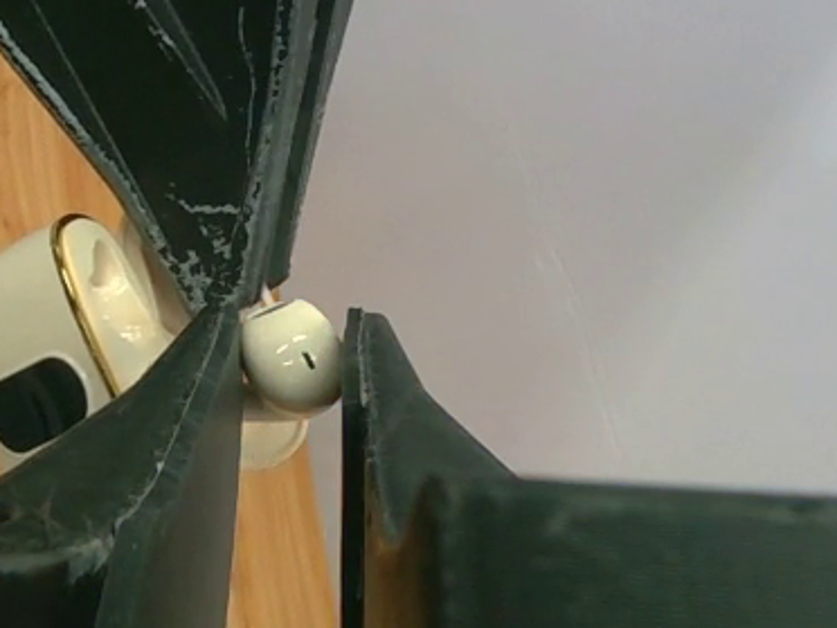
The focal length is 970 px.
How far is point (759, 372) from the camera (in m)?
0.554
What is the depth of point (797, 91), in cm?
57.6
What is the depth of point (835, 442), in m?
0.521
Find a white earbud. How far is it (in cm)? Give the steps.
Location: (289, 343)
Edges: (290, 302), (290, 413)
Size in pixels = 413 - 302 = 111 px
Physical size ≈ 1.7 cm
Distance = focal length × physical size / size in pixels = 970 × 1.7 / 111 = 14.9 cm
